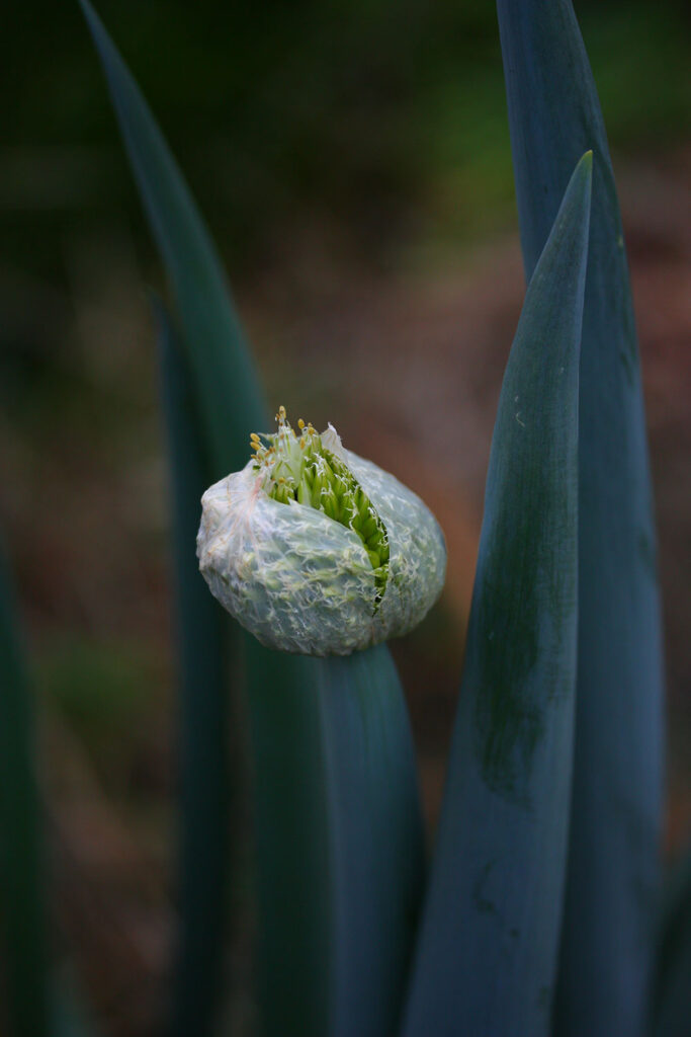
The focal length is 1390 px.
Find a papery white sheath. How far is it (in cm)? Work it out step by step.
Location: (319, 547)
Edge pixels: (207, 490), (433, 603)
Size in pixels = sqrt((433 - 207)**2 + (603 - 490)**2) = 253 px
Real size ~ 3.5 cm
Distance = focal length * real size / size in pixels = 1390 * 3.5 / 253 = 19.2 cm
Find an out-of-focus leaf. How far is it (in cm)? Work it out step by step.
Location: (291, 697)
Edge pixels: (81, 0), (378, 1031)
Size in pixels = sqrt((378 - 81)**2 + (1031 - 0)**2) = 1073 px
Real size ~ 19.0 cm
Distance = focal length * real size / size in pixels = 1390 * 19.0 / 1073 = 24.6 cm
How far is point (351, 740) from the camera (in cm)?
20.9
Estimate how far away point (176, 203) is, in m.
0.242
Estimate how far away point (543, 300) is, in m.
0.186
